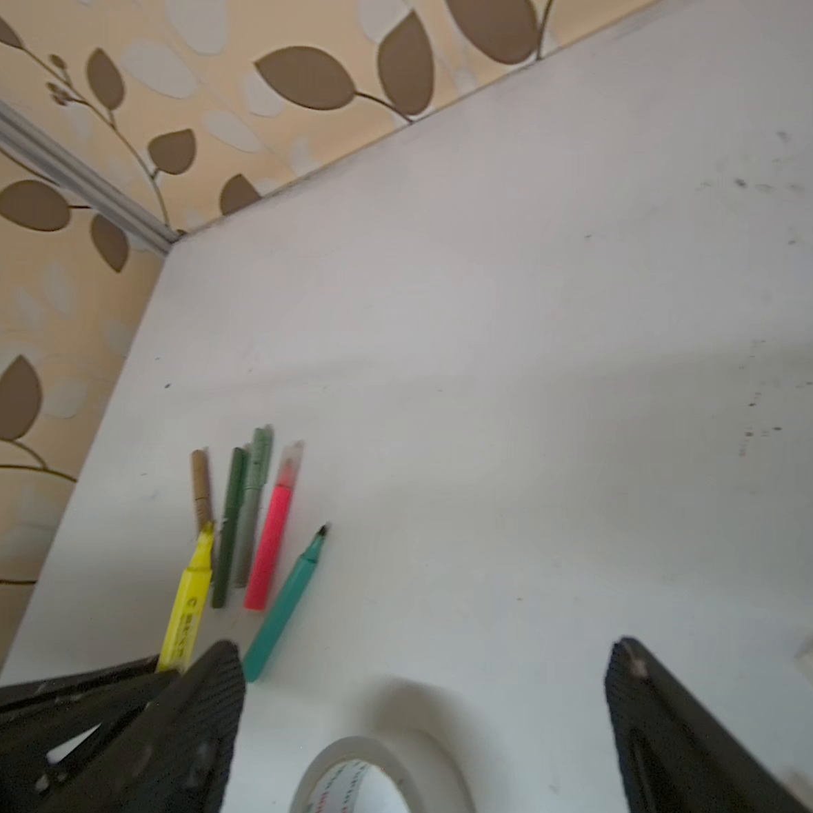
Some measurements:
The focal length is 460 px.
If the hand sits mid-frame, which side of it, right or left, has more room to spare because of the yellow marker located at [194, 587]?
Answer:
right
With only the camera's flash as light, would the yellow marker located at [194, 587] receive less flash light than the pink marker located at [272, 538]?
Answer:
no
If grasping right here misses the yellow marker located at [194, 587], was the gripper too far to the left or right in the camera view?
Answer:
right
In the camera view, which side of the green marker located at [258, 653], right or left, faces away from the gripper?
Answer:
left
